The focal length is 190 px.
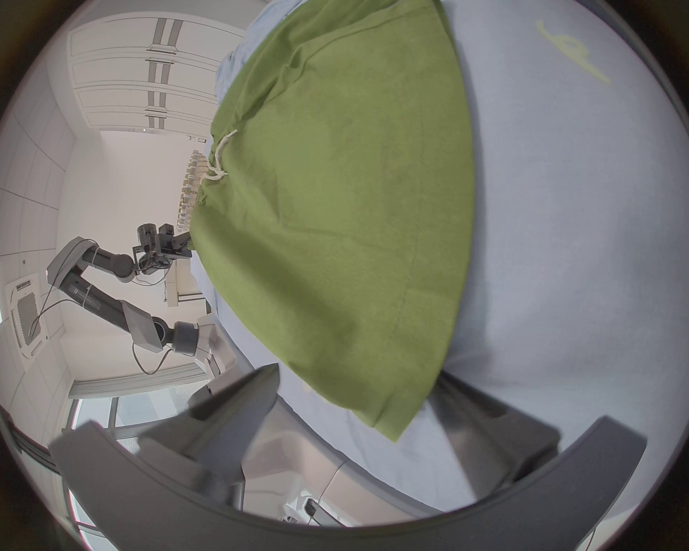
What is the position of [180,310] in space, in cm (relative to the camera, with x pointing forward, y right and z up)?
(245.1, -274.3, -59.1)

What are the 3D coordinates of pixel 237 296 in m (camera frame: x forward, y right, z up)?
(0.160, -0.100, -0.020)

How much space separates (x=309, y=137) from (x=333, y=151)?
0.109ft

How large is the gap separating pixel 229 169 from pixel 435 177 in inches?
9.11

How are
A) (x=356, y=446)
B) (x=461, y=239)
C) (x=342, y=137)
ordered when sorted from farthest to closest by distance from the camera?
(x=356, y=446) > (x=342, y=137) > (x=461, y=239)

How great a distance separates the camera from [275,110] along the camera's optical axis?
14.3cm

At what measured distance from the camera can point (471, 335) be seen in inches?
2.53

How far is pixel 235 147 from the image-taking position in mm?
189

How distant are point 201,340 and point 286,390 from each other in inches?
13.67

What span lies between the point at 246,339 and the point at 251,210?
171 millimetres

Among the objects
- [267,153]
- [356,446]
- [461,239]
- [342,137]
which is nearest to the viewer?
[461,239]

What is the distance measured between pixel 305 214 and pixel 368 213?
0.169 feet

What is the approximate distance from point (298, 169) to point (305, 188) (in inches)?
0.75

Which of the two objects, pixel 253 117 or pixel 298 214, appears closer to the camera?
pixel 298 214

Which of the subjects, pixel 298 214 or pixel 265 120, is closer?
pixel 298 214

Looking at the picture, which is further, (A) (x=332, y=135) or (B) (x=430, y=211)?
(A) (x=332, y=135)

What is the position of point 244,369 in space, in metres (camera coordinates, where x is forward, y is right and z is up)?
(0.246, -0.153, -0.145)

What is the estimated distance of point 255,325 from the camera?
140 millimetres

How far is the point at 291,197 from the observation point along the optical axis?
129 millimetres

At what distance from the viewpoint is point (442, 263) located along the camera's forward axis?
0.225ft

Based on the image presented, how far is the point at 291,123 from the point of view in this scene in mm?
128

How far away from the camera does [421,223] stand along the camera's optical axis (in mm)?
72

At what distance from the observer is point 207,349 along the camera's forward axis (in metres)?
0.36
